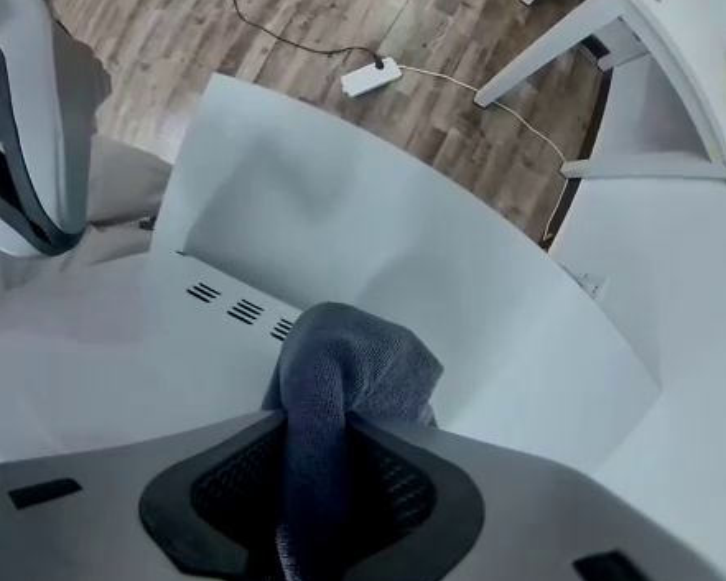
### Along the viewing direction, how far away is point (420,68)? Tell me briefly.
Looking through the camera, point (420,68) is about 31.7 inches away.

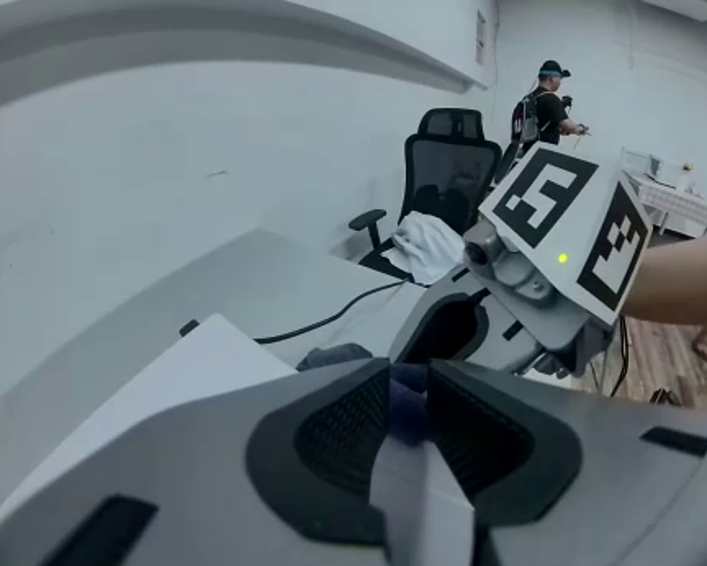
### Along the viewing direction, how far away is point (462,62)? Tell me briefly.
Looking through the camera, point (462,62) is about 54.7 inches away.

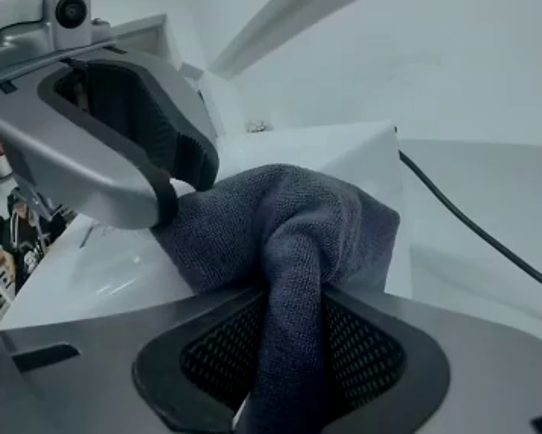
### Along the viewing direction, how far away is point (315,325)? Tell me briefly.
Looking through the camera, point (315,325) is about 3.7 inches away.

